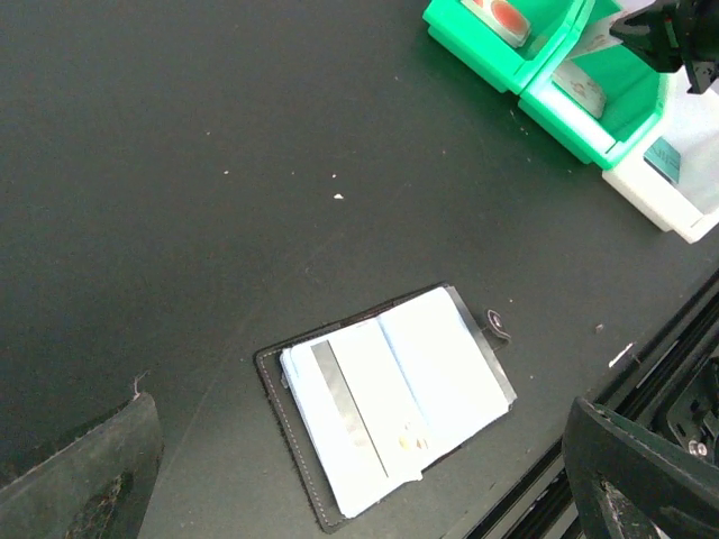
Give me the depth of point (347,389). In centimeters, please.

The depth is 25.7 cm.

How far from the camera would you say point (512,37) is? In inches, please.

It's roughly 19.6 in from the lens.

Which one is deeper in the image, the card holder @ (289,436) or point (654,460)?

The card holder @ (289,436), it's more distant.

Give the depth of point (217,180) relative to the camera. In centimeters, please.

28.7 cm, roughly.

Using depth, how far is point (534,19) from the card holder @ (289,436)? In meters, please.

Estimated: 0.544 m.

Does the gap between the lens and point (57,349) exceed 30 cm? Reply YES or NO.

NO

